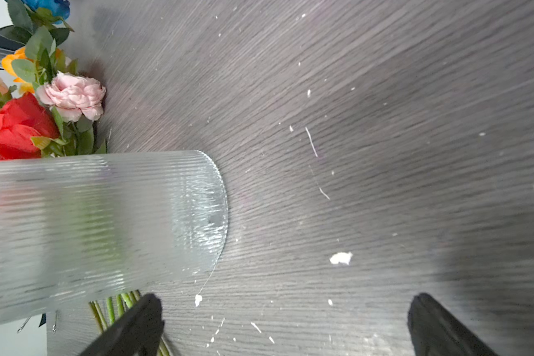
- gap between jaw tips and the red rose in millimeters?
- About 364 mm
